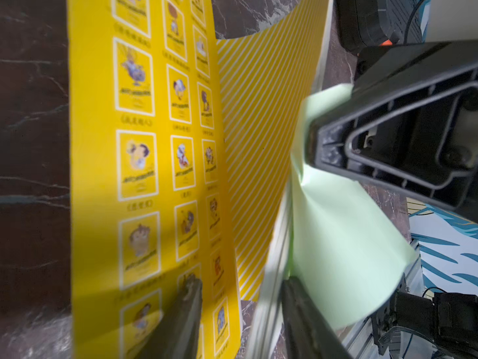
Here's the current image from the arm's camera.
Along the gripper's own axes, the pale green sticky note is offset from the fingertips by 4 cm to the right, 2 cm up and 0 cm back.
